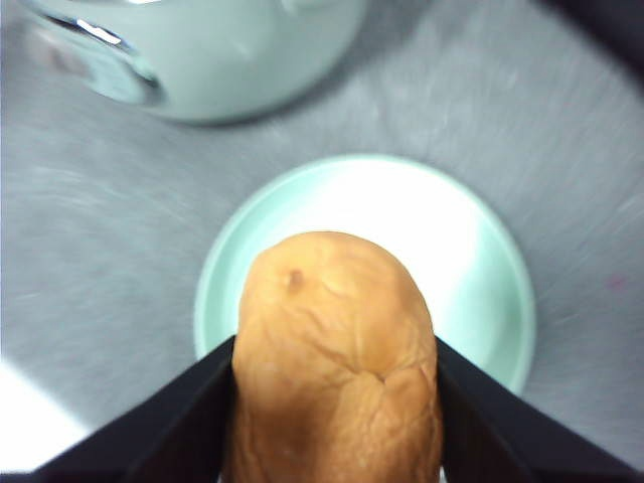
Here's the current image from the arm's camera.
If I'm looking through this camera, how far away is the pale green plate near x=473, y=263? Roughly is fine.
approximately 29cm
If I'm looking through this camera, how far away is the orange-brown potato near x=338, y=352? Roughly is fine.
approximately 9cm
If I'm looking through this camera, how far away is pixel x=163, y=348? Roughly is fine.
approximately 31cm
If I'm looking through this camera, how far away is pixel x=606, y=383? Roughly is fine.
approximately 27cm
